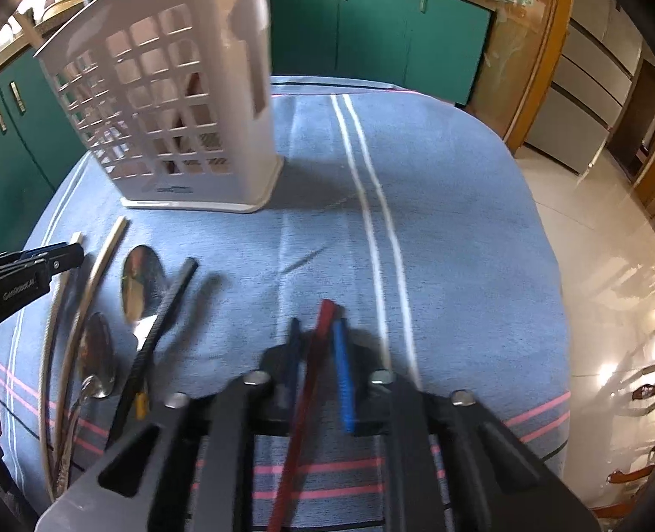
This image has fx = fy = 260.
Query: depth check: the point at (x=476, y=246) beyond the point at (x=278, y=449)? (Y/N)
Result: Y
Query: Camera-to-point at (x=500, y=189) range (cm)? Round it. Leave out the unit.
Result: 19
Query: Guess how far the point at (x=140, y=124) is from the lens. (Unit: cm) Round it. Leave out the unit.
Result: 10
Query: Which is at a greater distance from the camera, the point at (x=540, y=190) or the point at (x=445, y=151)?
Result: point at (x=540, y=190)
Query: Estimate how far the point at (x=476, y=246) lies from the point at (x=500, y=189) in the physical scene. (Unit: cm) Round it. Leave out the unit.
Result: 8
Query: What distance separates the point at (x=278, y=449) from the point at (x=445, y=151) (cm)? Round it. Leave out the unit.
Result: 25
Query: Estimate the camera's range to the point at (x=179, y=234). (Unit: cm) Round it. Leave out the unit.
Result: 16
